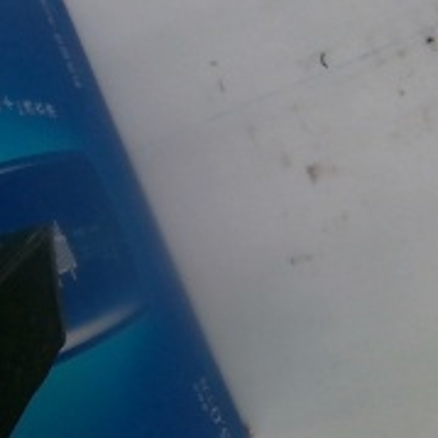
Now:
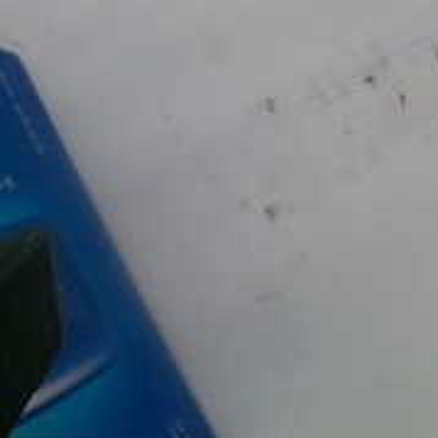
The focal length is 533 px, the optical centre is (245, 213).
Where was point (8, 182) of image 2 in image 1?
[50, 109]
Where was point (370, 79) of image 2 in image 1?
[430, 40]
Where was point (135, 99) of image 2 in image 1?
[179, 41]
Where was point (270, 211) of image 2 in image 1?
[312, 170]
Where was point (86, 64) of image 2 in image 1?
[130, 0]
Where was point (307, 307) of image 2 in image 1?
[341, 273]
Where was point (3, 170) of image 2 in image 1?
[45, 97]
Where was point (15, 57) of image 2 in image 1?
out of view
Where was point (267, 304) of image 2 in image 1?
[300, 267]
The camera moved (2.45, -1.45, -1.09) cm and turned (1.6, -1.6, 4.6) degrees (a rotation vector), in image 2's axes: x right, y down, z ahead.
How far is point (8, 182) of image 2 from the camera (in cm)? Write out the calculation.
Same point in image 1: (50, 109)
Lens distortion: small
Without the rotation = (50, 109) rotated by (-1.6, 1.6, -4.6) degrees = (61, 140)
Parallax in x = 61 - 8 = 53 px
Pixels from centre = 61 - 245 = -184 px
Depth = (focal length * move right - pixels from centre * move ahead) / parallax = (533 * 2.45 - (-184) * (-1.09)) / 53 = (1305.85 - 200.56) / 53 = 1105.29 / 53 = 20.9 cm
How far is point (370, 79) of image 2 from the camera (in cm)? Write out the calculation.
Same point in image 1: (430, 40)
Lens distortion: small
Without the rotation = (430, 40) rotated by (-1.6, 1.6, -4.6) degrees = (431, 40)
Parallax in x = 431 - 370 = 61 px
Pixels from centre = 431 - 245 = 186 px
Depth = (focal length * move right - pixels from centre * move ahead) / parallax = (533 * 2.45 - 186 * (-1.09)) / 61 = (1305.85 - (-202.74)) / 61 = 1508.59 / 61 = 24.7 cm
